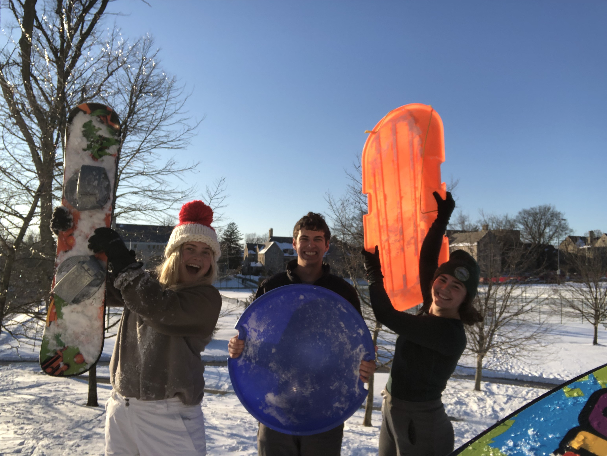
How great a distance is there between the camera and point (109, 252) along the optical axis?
72.3 inches

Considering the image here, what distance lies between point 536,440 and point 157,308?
1.61m

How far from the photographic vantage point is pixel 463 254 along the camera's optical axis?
2146mm

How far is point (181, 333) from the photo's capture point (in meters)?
1.78

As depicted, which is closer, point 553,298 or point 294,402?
point 294,402

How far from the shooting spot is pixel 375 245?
2.48 metres

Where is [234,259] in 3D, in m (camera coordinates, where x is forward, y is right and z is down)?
(24.98, -4.53, 2.06)

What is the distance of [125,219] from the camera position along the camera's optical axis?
28.4 feet

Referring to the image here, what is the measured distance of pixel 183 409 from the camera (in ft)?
6.09

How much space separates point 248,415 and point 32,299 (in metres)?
4.59

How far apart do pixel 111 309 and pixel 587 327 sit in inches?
1059

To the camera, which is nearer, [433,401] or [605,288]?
[433,401]

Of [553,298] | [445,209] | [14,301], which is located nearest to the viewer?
[445,209]

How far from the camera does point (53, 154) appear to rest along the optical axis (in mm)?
5793

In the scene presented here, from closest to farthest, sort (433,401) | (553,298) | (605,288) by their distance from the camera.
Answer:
(433,401) → (605,288) → (553,298)

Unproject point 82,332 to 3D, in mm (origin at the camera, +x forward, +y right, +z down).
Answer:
(2330, -1355, 643)

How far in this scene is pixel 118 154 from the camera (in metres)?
2.63

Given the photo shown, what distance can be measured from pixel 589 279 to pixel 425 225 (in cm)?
2048

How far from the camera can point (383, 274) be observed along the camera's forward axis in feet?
8.66

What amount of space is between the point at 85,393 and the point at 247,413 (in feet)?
12.3

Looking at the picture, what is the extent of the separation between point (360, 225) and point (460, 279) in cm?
612

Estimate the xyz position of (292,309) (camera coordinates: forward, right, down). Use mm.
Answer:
(2078, -59, 445)

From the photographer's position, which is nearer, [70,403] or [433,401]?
[433,401]
